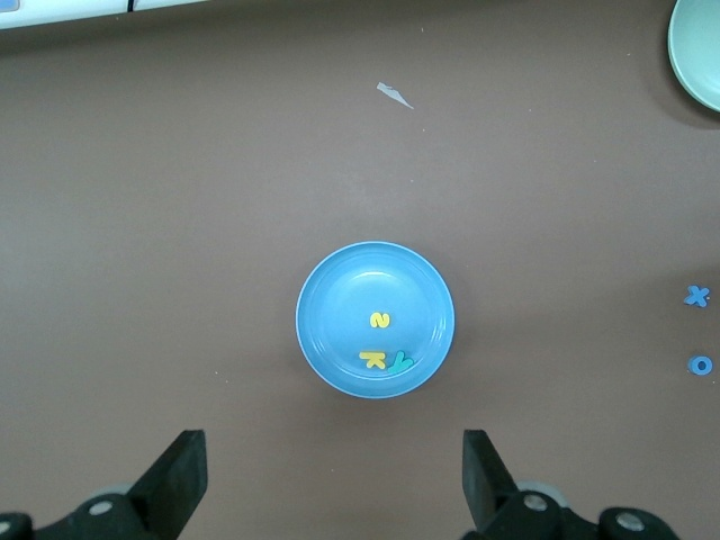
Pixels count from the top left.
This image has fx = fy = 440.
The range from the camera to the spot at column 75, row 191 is 0.579 m.
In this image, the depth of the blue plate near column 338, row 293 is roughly 0.561 m.
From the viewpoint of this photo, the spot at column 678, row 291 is 0.550 m away.
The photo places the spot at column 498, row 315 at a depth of 0.561 m.
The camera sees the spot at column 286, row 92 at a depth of 0.561 m.
